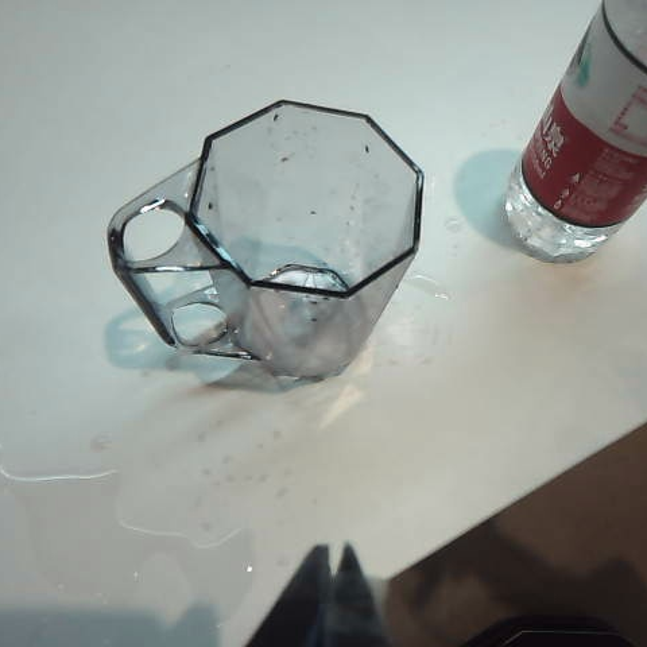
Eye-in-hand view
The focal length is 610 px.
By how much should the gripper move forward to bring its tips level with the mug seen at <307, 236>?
approximately 8.5 inches

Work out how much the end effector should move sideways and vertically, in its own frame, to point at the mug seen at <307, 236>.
1.3 inches left and 1.1 inches down

